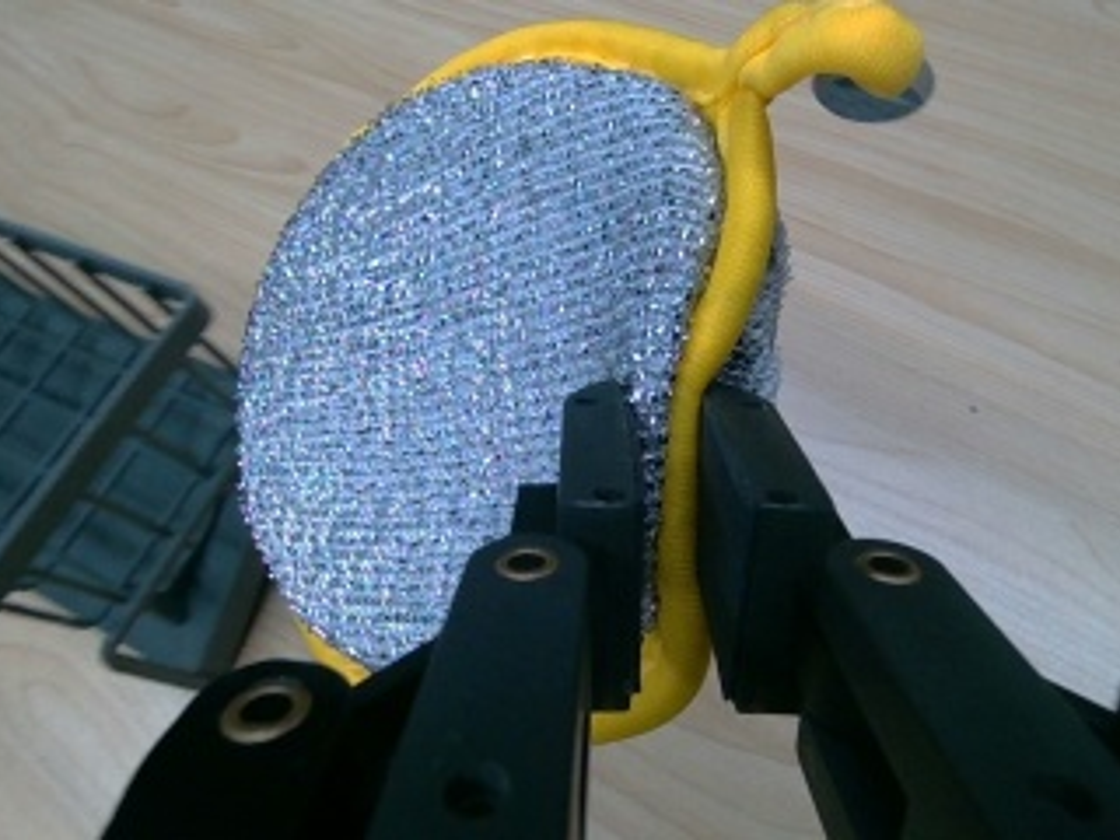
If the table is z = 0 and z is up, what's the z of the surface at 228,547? 0.027 m
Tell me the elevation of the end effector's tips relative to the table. 0.136 m
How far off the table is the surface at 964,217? 0.000 m
